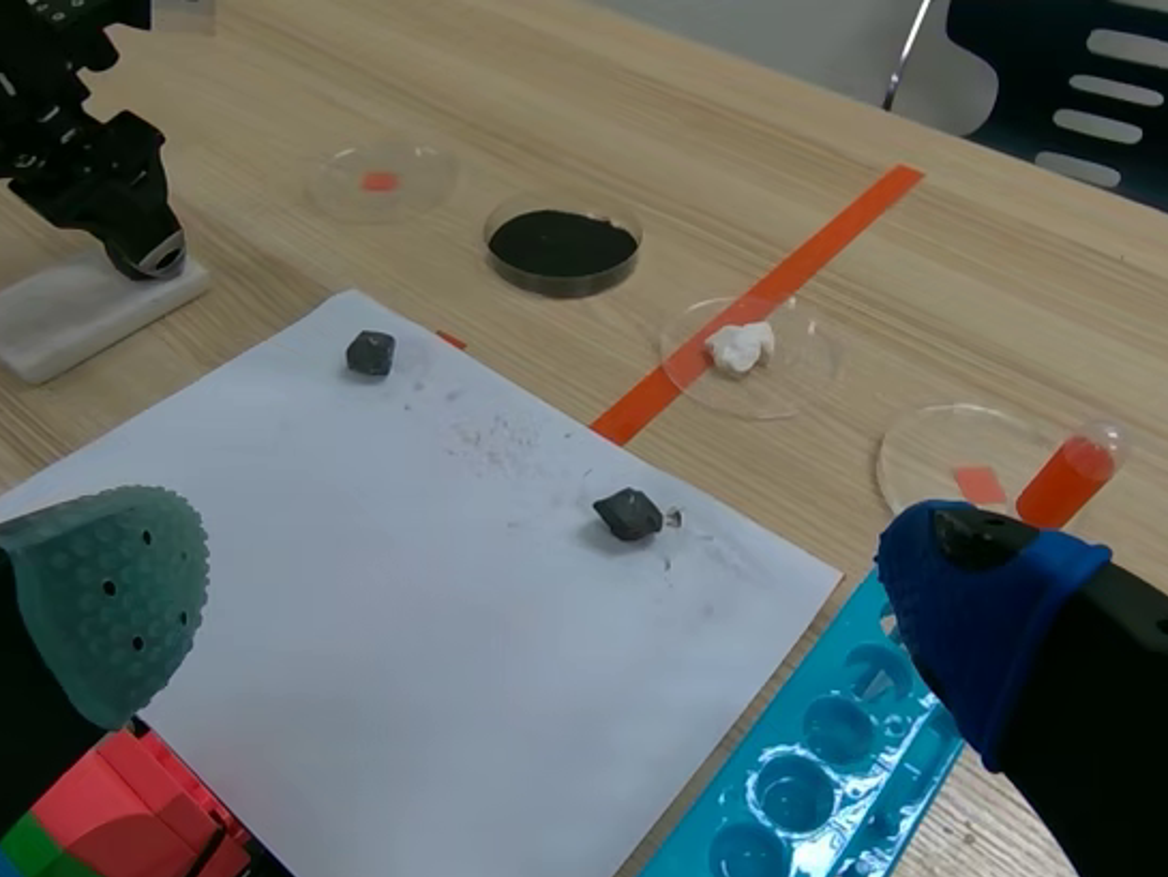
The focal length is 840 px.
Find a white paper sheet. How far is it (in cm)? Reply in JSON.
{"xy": [451, 695], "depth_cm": 30.2}
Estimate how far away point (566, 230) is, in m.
0.48
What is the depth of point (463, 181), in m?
0.52
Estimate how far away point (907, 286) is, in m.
0.47
